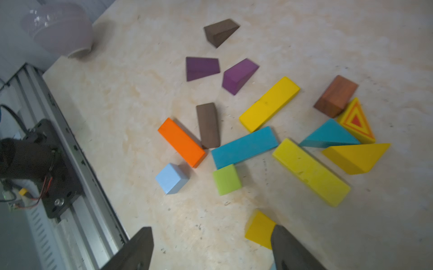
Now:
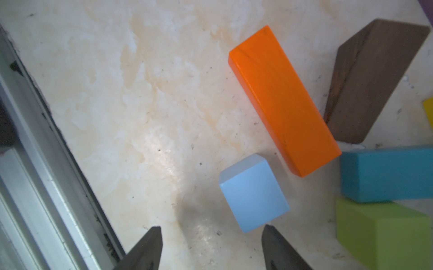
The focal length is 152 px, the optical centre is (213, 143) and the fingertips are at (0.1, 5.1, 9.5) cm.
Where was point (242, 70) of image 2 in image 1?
[162, 134]
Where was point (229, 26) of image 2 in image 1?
[160, 120]
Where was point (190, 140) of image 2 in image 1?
[151, 169]
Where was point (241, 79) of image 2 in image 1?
[164, 137]
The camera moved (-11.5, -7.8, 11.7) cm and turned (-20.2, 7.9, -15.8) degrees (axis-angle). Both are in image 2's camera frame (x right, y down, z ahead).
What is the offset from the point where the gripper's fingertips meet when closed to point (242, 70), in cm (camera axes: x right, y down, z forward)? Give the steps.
Match in image 1: (162, 134)
Lens distortion: small
Corrected for the turn = (162, 134) rotated by (20.2, -7.9, 15.8) degrees = (144, 55)
Shift in x = 144 - 242 = -98 px
Pixels from centre = 144 - 213 = -69 px
Depth = (focal length * move right - pixels from centre * move ahead) / shift = (152 * (-11.5) - (-69) * 11.7) / (-98) = (-1748 - (-807.3)) / (-98) = -940.7 / (-98) = 9.6 cm
Right of the camera ≈ 1.9 cm
Down from the camera ≈ -4.3 cm
Offset = (right, down, depth) - fingertips = (1.9, -4.3, 9.6) - (0.1, 5.1, 9.5) = (1.8, -9.4, 0.1) cm
Is that point where the fingertips would close? no
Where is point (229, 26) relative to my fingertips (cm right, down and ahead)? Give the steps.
Match in image 1: (160, 120)
Lens distortion: small
Corrected for the turn = (160, 120) rotated by (20.2, -7.9, 15.8) degrees = (144, 35)
Shift in x = 144 - 229 = -85 px
Pixels from centre = 144 - 213 = -69 px
Depth = (focal length * move right - pixels from centre * move ahead) / shift = (152 * (-11.5) - (-69) * 11.7) / (-85) = (-1748 - (-807.3)) / (-85) = -940.7 / (-85) = 11.1 cm
Right of the camera ≈ 1.2 cm
Down from the camera ≈ -8.0 cm
Offset = (right, down, depth) - fingertips = (1.2, -8.0, 11.1) - (0.1, 5.1, 9.5) = (1.1, -13.1, 1.6) cm
Is that point where the fingertips would close? no
